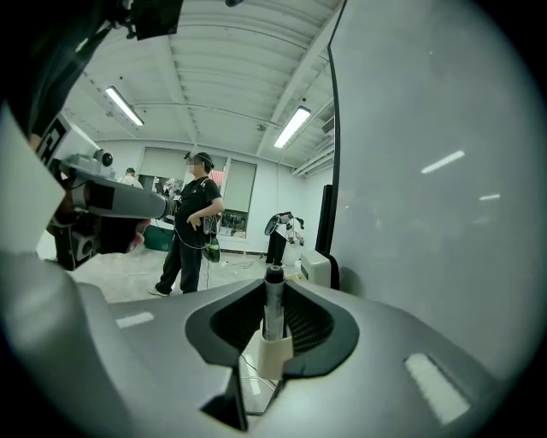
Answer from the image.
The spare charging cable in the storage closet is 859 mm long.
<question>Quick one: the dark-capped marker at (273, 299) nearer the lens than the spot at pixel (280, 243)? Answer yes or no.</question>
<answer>yes</answer>
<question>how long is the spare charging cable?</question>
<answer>859 mm</answer>
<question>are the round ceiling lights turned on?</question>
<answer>they're on, but long and straight, not round</answer>
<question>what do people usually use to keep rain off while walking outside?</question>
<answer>an umbrella or raincoat</answer>
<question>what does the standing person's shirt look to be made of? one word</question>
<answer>fabric</answer>
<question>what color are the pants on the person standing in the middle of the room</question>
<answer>black</answer>
